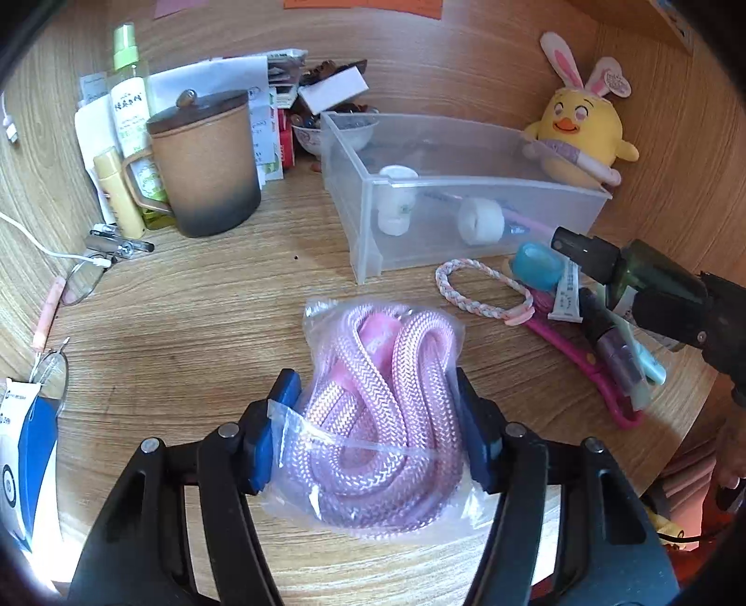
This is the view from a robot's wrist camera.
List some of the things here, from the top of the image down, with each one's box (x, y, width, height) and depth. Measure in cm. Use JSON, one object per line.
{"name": "brown mug", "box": [123, 90, 138, 147], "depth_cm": 15.9}
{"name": "clear plastic bin", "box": [322, 112, 289, 172], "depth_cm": 14.3}
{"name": "blue tape roll", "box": [510, 242, 54, 50], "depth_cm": 18.1}
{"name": "small white tube", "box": [547, 258, 35, 65], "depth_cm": 15.8}
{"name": "braided hair tie", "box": [435, 259, 100, 67], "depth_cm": 16.9}

